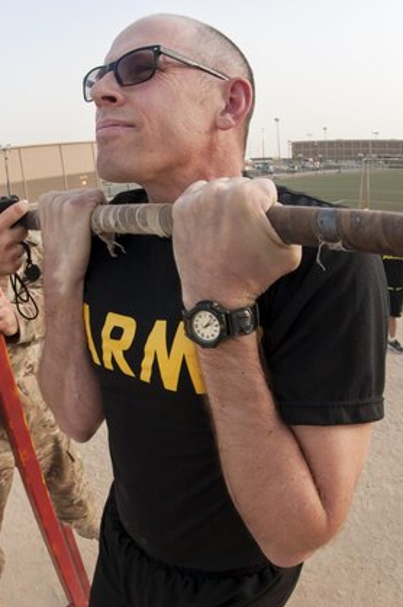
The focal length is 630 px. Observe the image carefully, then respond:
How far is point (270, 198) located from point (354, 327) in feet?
1.15

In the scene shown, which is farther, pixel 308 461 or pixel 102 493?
pixel 102 493

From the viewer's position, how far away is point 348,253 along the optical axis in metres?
1.37

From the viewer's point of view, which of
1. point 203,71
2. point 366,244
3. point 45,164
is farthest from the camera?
point 45,164

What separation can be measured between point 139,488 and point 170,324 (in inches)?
19.5

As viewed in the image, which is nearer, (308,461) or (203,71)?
(308,461)

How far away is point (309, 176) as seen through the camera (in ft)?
94.7

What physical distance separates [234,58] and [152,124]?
0.30m

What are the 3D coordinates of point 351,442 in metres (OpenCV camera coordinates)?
(0.31, 0.29, 1.33)

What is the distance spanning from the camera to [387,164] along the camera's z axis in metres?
28.0

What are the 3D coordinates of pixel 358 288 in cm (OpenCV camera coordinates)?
(31, -3, 133)

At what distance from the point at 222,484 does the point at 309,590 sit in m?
2.91

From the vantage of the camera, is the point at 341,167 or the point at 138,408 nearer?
the point at 138,408

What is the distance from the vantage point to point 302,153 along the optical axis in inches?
1710

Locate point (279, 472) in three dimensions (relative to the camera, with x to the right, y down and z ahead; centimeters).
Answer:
(15, 34, 128)

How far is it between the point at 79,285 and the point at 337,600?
3.17 metres

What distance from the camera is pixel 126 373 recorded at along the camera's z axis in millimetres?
1619

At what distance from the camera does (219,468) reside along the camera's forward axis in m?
1.57

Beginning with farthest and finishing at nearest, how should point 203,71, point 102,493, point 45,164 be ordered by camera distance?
1. point 45,164
2. point 102,493
3. point 203,71

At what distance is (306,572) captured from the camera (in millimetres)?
4230

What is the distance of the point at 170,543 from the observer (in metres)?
1.66

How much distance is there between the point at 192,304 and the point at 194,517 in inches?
26.7

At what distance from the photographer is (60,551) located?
2.93m
